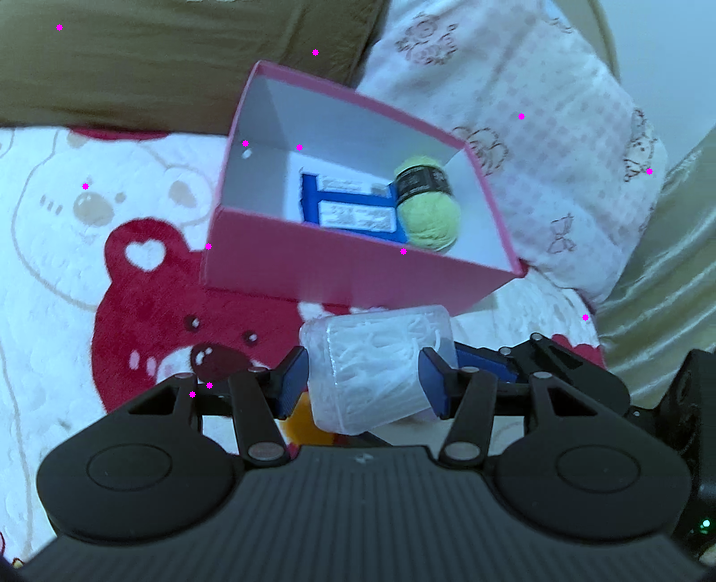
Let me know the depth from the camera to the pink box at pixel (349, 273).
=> Around 0.260 meters
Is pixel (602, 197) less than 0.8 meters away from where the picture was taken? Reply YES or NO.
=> YES
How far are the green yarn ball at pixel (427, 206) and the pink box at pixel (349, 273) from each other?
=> Around 0.148 meters
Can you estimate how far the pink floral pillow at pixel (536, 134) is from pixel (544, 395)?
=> Around 0.447 meters
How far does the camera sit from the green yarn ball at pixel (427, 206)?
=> Around 0.359 meters
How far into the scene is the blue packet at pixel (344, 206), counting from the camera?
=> Around 0.351 meters
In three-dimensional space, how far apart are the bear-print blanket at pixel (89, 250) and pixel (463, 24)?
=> Around 0.459 meters
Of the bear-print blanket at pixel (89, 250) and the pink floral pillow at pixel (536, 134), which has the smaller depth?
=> The bear-print blanket
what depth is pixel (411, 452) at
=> Around 0.059 meters
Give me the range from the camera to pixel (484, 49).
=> Around 0.324 meters
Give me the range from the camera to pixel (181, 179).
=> Around 0.291 meters
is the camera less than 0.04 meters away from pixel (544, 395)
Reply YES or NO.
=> NO
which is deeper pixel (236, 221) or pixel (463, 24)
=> Pixel (463, 24)
